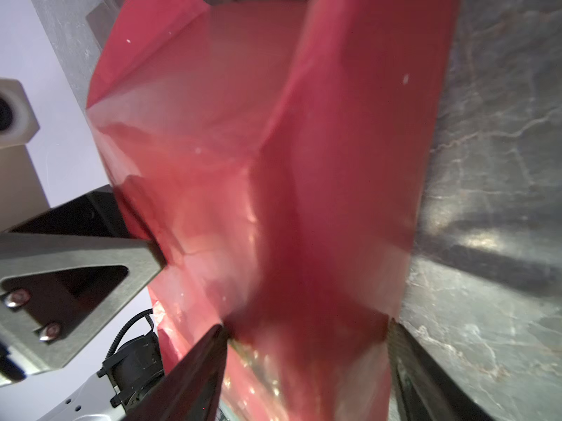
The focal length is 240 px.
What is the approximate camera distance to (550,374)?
3.34 inches

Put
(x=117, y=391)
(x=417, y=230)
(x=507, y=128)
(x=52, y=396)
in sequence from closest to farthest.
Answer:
(x=507, y=128)
(x=417, y=230)
(x=117, y=391)
(x=52, y=396)

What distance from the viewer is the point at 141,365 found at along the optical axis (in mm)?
395

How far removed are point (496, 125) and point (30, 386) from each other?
0.92 meters

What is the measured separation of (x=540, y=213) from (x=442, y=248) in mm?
35

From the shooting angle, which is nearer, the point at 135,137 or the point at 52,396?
the point at 135,137

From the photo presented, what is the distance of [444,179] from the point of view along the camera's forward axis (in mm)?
86

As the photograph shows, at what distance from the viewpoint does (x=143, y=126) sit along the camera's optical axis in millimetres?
77

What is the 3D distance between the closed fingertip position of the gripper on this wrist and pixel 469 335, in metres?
0.08

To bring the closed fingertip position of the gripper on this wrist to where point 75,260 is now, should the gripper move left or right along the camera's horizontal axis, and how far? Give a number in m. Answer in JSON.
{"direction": "left", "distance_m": 0.103}

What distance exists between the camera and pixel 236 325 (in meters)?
0.09

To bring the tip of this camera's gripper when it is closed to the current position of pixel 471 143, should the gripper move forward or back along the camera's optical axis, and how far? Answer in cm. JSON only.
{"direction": "back", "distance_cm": 2.0}

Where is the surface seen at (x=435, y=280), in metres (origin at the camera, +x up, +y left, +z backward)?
(-0.031, -0.073, -0.105)

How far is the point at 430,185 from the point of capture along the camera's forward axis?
0.09 meters

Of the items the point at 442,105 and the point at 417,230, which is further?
the point at 417,230

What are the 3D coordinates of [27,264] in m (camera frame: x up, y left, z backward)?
(-0.022, 0.110, -0.118)

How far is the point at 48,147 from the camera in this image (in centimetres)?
51.7

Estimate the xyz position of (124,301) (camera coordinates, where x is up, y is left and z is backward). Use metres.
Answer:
(-0.044, 0.079, -0.133)

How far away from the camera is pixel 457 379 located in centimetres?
11.8

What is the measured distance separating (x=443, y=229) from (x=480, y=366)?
2.74 inches

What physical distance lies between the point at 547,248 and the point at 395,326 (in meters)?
0.06

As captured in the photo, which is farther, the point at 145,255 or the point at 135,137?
the point at 145,255

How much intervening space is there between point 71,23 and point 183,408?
45.8 centimetres

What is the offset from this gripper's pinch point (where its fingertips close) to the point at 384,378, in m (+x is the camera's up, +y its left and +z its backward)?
(-0.028, -0.040, -0.015)

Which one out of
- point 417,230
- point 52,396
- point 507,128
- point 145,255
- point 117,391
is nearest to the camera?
point 507,128

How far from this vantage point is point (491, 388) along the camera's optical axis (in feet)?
0.35
